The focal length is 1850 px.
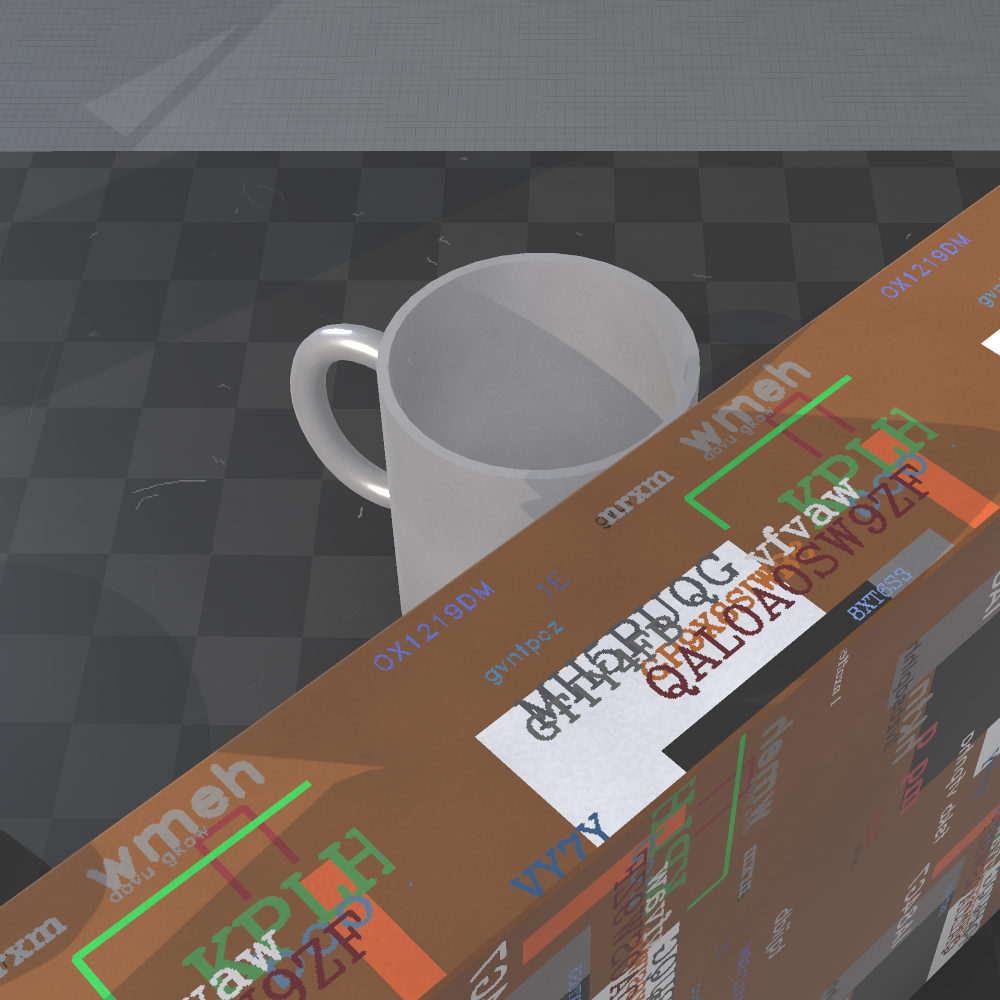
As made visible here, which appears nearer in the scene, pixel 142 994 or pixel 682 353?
pixel 142 994

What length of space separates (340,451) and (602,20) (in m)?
1.801

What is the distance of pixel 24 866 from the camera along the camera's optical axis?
0.485 meters

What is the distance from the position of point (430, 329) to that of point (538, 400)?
2.03 inches

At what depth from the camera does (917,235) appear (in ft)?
2.107

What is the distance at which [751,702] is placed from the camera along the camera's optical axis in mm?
273

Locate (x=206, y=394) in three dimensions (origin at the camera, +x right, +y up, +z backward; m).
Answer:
(-0.095, 0.034, -0.599)

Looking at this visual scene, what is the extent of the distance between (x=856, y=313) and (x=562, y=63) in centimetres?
191.3

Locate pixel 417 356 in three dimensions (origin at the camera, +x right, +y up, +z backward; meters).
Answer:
(-0.022, 0.038, -0.495)

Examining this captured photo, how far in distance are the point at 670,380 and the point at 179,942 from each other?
27.5cm

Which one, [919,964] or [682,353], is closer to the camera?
[919,964]

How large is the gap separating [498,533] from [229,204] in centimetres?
25.3

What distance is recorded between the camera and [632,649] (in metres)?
0.280

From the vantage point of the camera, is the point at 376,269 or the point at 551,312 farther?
the point at 376,269

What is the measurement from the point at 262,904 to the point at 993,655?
15.2 cm

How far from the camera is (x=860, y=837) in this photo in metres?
0.344

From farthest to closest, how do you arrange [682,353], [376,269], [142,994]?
[376,269] → [682,353] → [142,994]

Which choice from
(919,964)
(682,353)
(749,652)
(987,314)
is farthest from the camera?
(682,353)

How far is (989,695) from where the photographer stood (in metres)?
0.352

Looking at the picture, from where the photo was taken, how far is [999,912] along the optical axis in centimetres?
47.0

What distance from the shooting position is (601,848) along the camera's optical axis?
258 mm

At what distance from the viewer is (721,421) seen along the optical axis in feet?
1.022

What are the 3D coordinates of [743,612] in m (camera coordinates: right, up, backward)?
(0.037, -0.017, -0.285)
